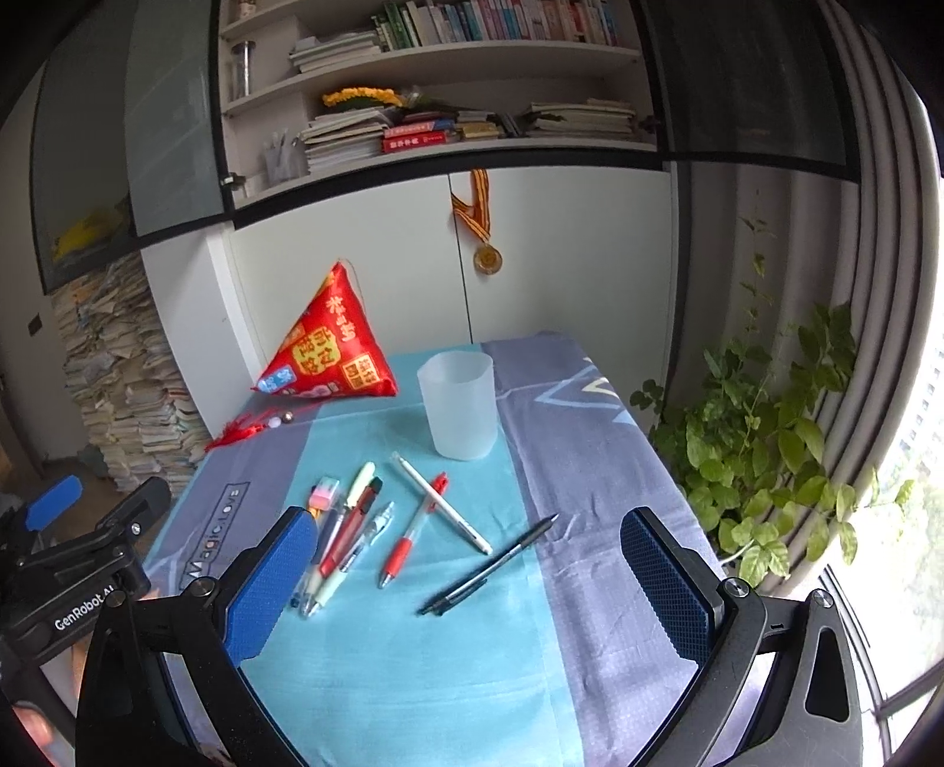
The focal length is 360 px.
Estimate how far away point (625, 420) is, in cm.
39.8
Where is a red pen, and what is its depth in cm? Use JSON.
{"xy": [412, 531], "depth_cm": 30.2}
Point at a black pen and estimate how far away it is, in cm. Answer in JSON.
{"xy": [489, 566], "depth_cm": 26.2}
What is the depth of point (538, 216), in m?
0.69
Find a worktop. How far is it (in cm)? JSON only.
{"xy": [412, 649], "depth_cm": 21.2}
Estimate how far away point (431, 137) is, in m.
0.61
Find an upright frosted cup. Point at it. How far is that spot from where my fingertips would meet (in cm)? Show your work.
Where the fingertips would meet: pixel (471, 503), depth ≈ 12.9 cm
Upright frosted cup: pixel (457, 406), depth ≈ 34.4 cm
Ahead = object depth − fingertip depth = 34.4 − 12.9 = 21.5 cm
Right of the fingertips ≈ -1.2 cm
Down from the fingertips ≈ -3.3 cm
Distance = √(ahead² + right² + down²) = √(21.5² + (-1.2)² + (-3.3)²) = 21.8 cm
